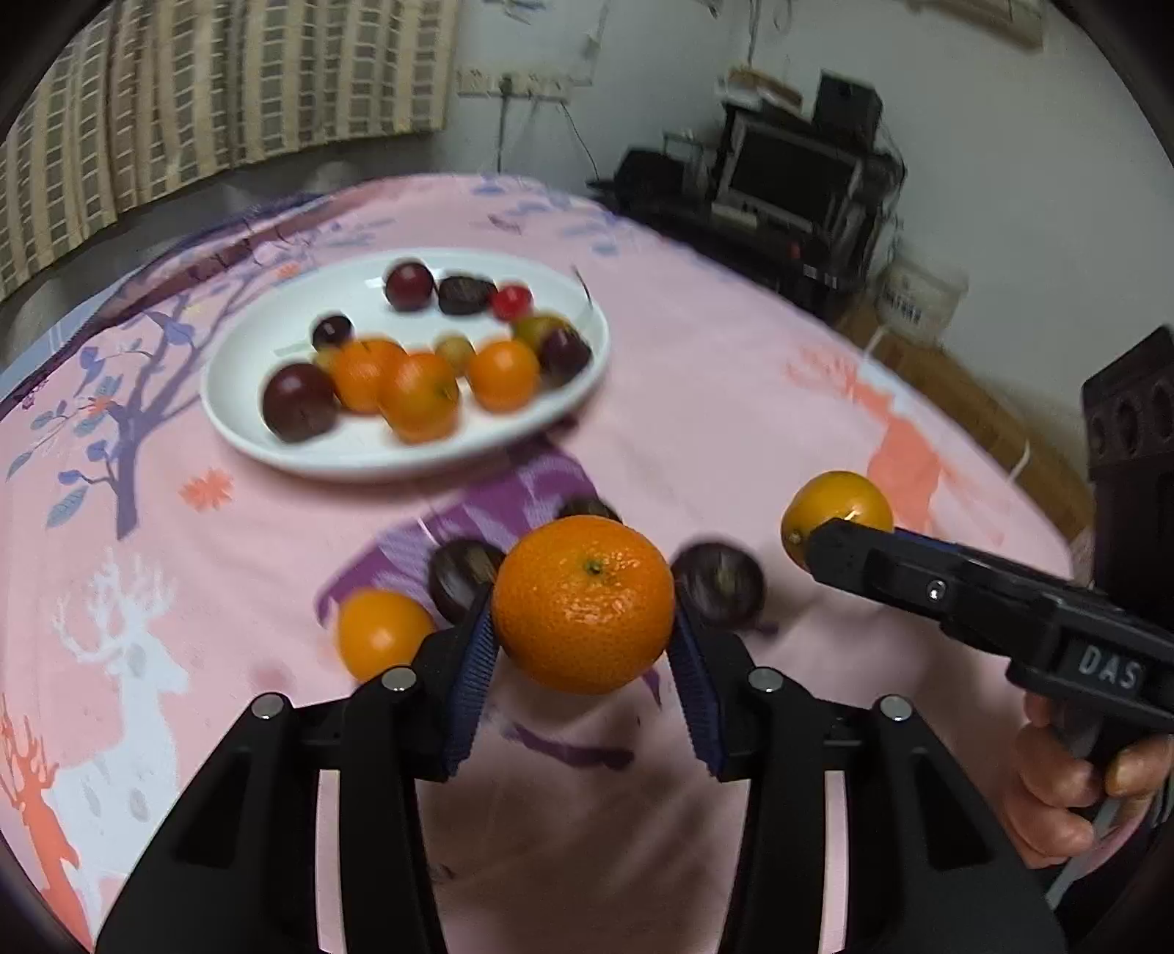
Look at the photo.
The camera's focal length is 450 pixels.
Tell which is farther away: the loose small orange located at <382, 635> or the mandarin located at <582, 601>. the loose small orange
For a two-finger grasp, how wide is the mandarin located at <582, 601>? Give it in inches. roughly 1.7 in
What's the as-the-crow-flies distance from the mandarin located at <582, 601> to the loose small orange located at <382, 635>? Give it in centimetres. roughly 7.5 cm
